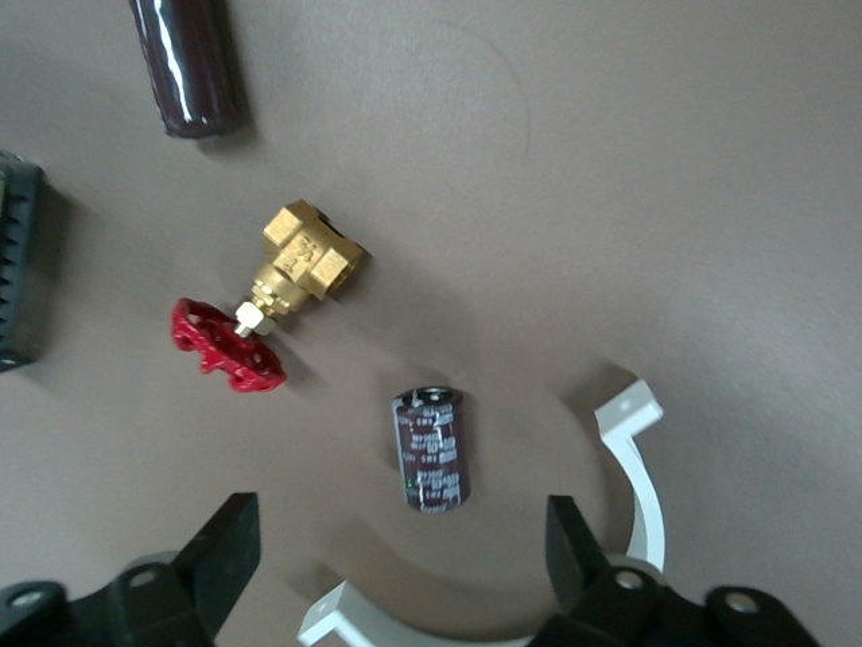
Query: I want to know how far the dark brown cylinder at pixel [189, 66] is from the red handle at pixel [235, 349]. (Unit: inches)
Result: 4.2
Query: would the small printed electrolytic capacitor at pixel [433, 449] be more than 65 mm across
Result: no
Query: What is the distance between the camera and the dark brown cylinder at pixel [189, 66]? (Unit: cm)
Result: 19.4
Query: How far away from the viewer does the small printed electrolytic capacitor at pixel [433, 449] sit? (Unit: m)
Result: 0.214
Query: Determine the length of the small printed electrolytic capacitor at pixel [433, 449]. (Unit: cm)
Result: 5.3
